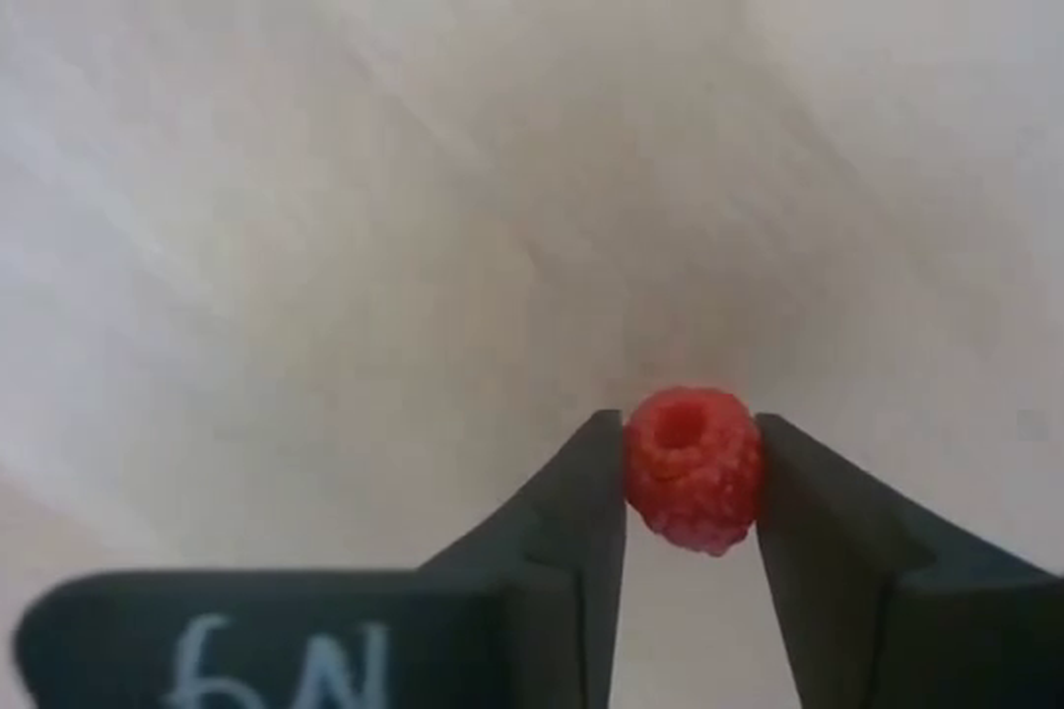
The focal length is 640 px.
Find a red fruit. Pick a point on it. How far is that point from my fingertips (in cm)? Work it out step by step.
Where the fingertips would meet: pixel (683, 462), depth: about 10.9 cm
Red fruit: pixel (694, 455), depth: about 9.0 cm
Forward = object depth - fingertip depth = 9.0 - 10.9 = -1.9 cm
Right of the fingertips: about 0.0 cm
Down from the fingertips: about -0.4 cm
Straight-line distance = sqrt(forward^2 + right^2 + down^2) = sqrt((-1.9)^2 + 0.0^2 + (-0.4)^2) = 1.9 cm
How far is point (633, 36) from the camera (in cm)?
10.4
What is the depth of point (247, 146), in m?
0.10
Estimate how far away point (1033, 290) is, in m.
0.12
